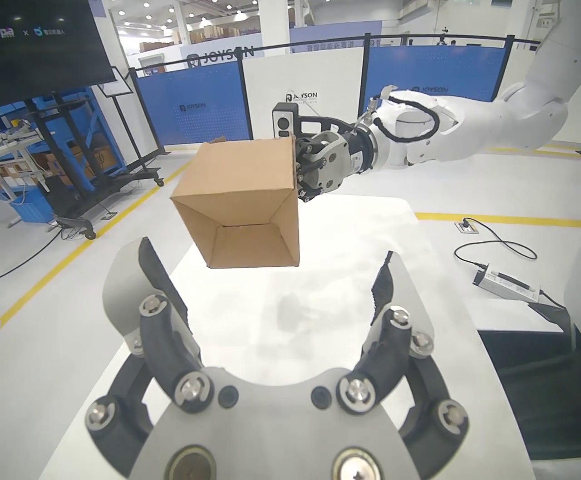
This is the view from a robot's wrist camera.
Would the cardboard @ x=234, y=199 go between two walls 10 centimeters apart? yes
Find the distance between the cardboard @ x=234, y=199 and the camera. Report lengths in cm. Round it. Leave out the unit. 14
